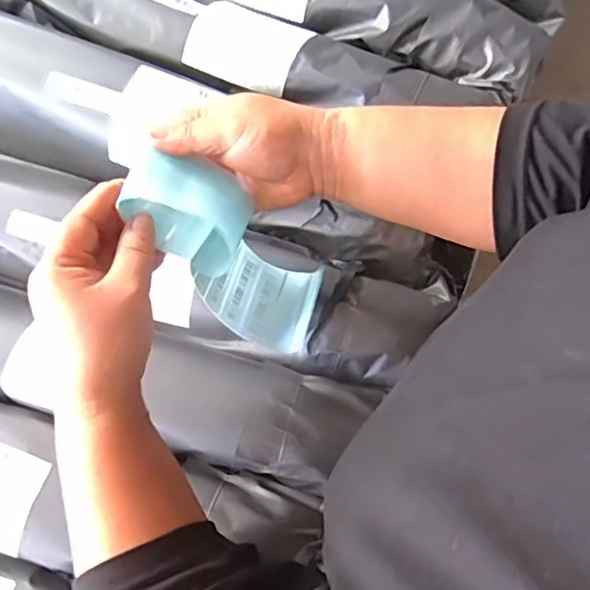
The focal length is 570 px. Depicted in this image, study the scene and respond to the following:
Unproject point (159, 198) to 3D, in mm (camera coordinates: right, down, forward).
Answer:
(-82, -58, 350)

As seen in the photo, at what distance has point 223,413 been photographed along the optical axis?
46.5 cm

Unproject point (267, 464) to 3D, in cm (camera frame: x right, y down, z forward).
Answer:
(-2.2, 13.4, 44.7)

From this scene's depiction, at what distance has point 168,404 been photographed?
18.32 inches

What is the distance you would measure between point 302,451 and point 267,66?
356 millimetres

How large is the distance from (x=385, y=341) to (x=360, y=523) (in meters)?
0.212

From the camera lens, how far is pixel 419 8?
0.546 metres

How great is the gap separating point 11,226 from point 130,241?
213mm

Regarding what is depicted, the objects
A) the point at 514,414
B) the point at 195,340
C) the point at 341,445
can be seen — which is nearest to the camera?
the point at 514,414

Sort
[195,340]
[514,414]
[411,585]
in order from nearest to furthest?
[411,585]
[514,414]
[195,340]

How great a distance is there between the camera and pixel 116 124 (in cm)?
53.3

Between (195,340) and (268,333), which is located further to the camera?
(195,340)

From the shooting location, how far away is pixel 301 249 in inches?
21.18

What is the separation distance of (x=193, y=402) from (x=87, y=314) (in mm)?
164

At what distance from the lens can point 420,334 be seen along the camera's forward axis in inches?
18.59

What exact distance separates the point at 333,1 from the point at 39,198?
13.12 inches

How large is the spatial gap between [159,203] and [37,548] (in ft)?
0.977

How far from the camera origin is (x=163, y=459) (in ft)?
1.200

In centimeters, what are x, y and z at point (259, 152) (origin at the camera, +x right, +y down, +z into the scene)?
(-2.3, -9.2, 37.4)

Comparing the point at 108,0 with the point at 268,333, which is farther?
the point at 108,0

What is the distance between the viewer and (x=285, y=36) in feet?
1.874

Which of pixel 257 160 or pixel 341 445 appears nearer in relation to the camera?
pixel 257 160

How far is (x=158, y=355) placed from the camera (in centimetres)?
47.9
